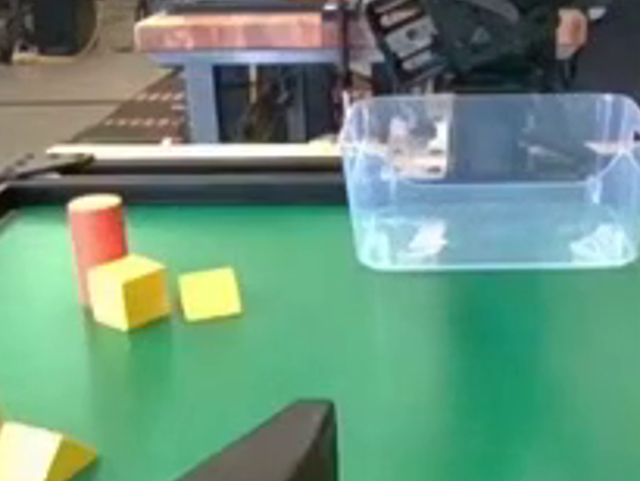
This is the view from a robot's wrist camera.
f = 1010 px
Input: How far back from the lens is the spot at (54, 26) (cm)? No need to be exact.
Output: 537 centimeters
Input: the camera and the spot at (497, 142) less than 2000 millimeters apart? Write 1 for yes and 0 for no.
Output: 1
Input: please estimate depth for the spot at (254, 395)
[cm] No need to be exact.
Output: 49 centimeters
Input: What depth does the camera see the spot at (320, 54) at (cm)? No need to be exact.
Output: 175 centimeters
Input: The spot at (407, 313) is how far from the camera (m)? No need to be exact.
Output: 0.57 meters
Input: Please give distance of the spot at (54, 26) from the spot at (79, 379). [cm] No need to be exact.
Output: 513 centimeters
